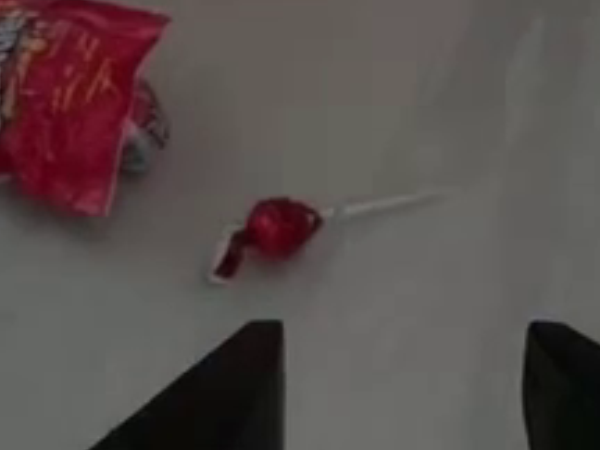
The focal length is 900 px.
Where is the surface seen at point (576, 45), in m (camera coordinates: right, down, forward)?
(0.121, -0.078, 0.386)

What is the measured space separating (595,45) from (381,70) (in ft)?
0.353

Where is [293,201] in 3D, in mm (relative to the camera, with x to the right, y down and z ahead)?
(-2, -8, 303)

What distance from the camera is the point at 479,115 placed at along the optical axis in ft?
1.138

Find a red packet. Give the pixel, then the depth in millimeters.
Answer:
(31, 95), 270 millimeters

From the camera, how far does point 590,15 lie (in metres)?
0.400

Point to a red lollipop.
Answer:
(270, 229)

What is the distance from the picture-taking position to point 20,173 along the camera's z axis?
0.270 m

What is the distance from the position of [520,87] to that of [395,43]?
0.054 meters

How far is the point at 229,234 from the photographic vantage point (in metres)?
0.279

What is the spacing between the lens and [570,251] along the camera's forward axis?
0.317 metres

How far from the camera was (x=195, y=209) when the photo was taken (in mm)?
293

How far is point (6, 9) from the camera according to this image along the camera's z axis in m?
0.289

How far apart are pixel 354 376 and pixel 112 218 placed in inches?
3.53

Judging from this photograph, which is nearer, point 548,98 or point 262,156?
point 262,156

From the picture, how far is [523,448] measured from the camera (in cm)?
26.9

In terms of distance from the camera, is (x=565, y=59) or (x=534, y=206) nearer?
(x=534, y=206)

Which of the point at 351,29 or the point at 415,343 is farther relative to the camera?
the point at 351,29

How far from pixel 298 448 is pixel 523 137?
159mm
